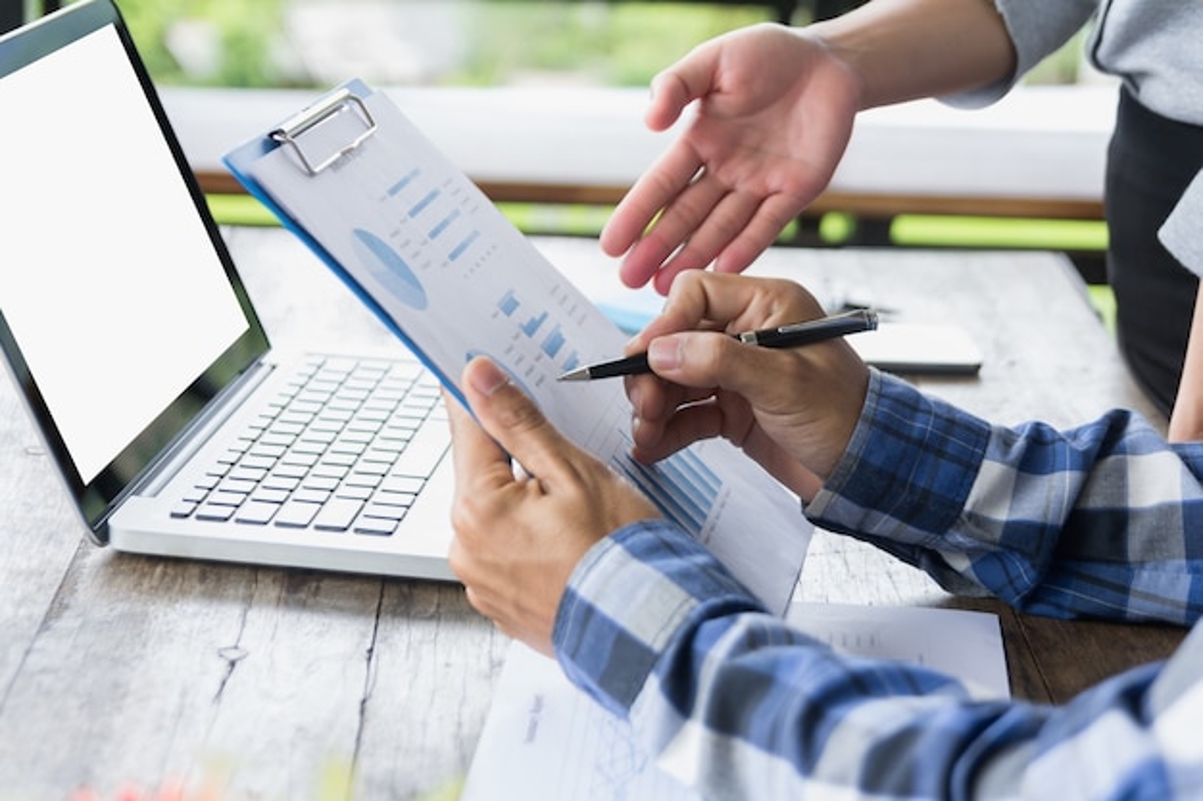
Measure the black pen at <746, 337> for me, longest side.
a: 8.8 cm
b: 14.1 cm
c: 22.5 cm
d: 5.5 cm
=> b
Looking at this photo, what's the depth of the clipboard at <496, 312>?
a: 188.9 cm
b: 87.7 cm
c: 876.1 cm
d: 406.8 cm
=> b
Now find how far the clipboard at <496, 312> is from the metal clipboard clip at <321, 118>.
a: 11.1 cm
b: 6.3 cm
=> a
